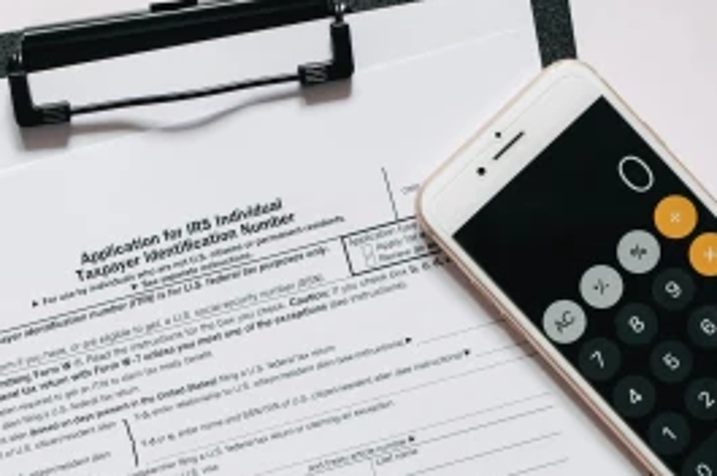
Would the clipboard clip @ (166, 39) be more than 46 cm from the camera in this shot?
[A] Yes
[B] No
A
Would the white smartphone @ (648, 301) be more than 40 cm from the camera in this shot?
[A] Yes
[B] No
A
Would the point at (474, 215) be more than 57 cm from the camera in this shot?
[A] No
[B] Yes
B
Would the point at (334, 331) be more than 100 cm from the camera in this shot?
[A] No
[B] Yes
A
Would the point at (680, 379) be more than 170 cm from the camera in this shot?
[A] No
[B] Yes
A
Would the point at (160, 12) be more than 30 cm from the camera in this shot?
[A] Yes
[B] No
A
